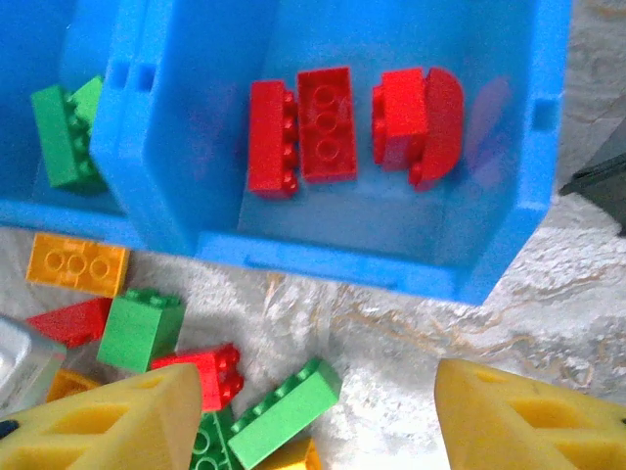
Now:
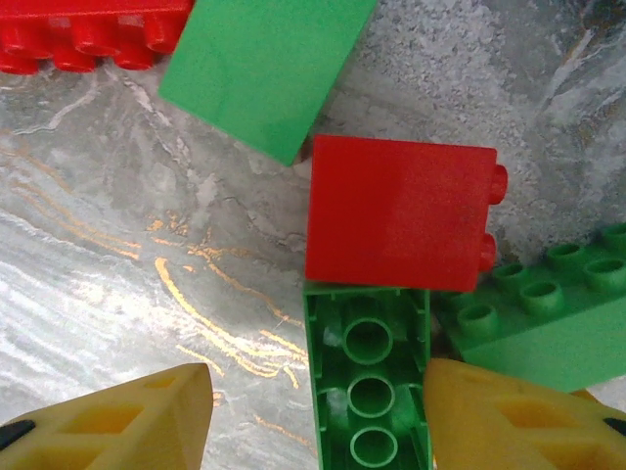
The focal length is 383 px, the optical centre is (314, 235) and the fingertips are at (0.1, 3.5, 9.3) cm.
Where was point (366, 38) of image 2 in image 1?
[185, 306]
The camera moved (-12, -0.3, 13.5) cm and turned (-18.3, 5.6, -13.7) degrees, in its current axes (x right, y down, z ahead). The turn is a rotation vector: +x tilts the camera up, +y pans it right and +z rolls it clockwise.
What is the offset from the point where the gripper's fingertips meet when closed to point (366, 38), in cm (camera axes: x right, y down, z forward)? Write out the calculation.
Same point in image 1: (185, 306)
Lens distortion: small
With the camera's turn undone = (185, 306) rotated by (18.3, -5.6, 13.7) degrees = (142, 145)
Parallax in x = 142 - 366 = -224 px
Pixels from centre = 142 - 314 = -172 px
Depth = (focal length · move right - pixels from centre · move ahead) / parallax = (383 · (-12) - (-172) · 13.5) / (-224) = (-4596 - (-2322)) / (-224) = -2274 / (-224) = 10.2 cm
Right of the camera = (x - centre x) · depth / focal length = (366 - 314) · 10.2 / 383 = 1.4 cm
Down from the camera = (y - centre y) · depth / focal length = (38 - 235) · 10.2 / 383 = -5.2 cm
From the fingertips = (right, down, depth) - fingertips = (1.4, -5.2, 10.2) - (0.1, 3.5, 9.3) = (1.3, -8.7, 0.9) cm
Between the fingers? no
